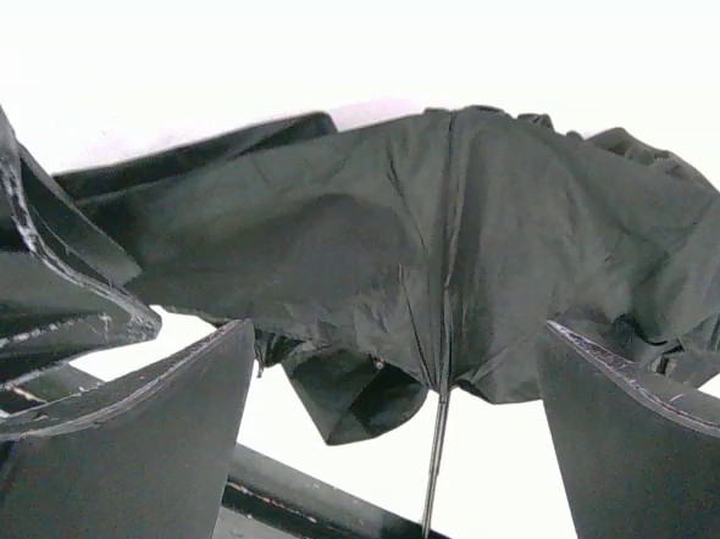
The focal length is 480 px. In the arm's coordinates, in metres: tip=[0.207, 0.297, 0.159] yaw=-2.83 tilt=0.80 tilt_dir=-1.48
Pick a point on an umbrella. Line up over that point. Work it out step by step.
Umbrella: pixel (399, 256)
Where the gripper would land: (349, 286)
Offset right in the picture ≈ 0.028 m
Offset up in the picture ≈ 0.016 m
Picture right, in the arm's axes = (cos(yaw), sin(yaw)) = (cos(-2.83), sin(-2.83)) = (-0.952, -0.307)
Picture up, in the arm's axes = (-sin(yaw), cos(yaw)) = (0.307, -0.952)
Move = offset right × picture right + offset up × picture up = 0.028 × (-0.952, -0.307) + 0.016 × (0.307, -0.952) = (-0.022, -0.024) m
Goal = tip + move = (0.207, 0.297) + (-0.022, -0.024) = (0.185, 0.273) m
Length of the move = √((-0.022)² + (-0.024)²) = 0.033 m
Lined up before the move (within 0.02 m)? 0.033 ≥ 0.02, so no
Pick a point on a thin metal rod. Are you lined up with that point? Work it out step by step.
Thin metal rod: pixel (443, 409)
Where the gripper would land: (349, 286)
Offset right in the picture ≈ 0.064 m
Offset up in the picture ≈ -0.086 m
Picture right, in the arm's axes = (cos(yaw), sin(yaw)) = (cos(-2.83), sin(-2.83)) = (-0.952, -0.307)
Picture up, in the arm's axes = (-sin(yaw), cos(yaw)) = (0.307, -0.952)
Move = offset right × picture right + offset up × picture up = 0.064 × (-0.952, -0.307) + (-0.086) × (0.307, -0.952) = (-0.087, 0.062) m
Goal = tip + move = (0.207, 0.297) + (-0.087, 0.062) = (0.120, 0.359) m
Length of the move = √((-0.087)² + 0.062²) = 0.107 m
Lined up (within 0.02 m)? 0.107 ≥ 0.02, so no
